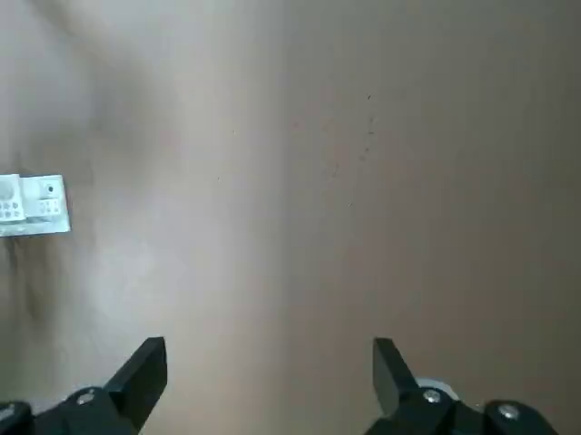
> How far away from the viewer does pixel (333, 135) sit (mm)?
575 millimeters
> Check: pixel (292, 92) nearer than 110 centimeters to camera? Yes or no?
yes
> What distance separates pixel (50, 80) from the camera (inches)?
23.5 inches
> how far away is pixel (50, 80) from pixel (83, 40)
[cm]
8.9 centimeters
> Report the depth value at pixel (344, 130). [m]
0.572 meters
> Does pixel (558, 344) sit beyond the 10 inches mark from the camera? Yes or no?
yes
